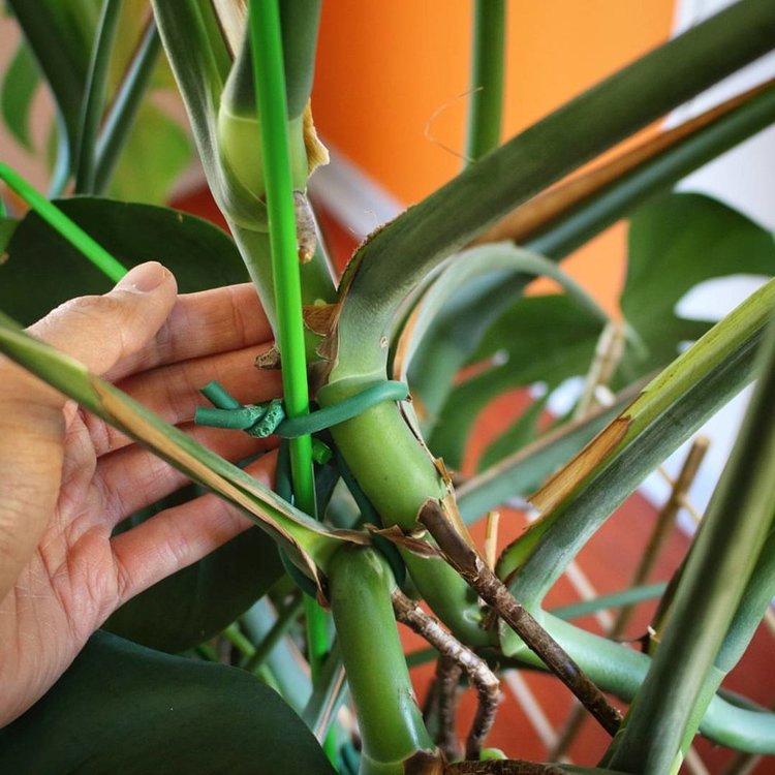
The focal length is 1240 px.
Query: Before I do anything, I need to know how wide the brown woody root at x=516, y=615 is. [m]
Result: approx. 0.007 m
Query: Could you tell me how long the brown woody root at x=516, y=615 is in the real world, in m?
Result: approx. 0.098 m
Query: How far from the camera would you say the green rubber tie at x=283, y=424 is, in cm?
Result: approx. 42.2 cm
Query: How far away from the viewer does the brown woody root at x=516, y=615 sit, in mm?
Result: approx. 412 mm
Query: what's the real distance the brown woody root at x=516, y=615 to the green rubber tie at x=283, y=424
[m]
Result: approx. 0.101 m
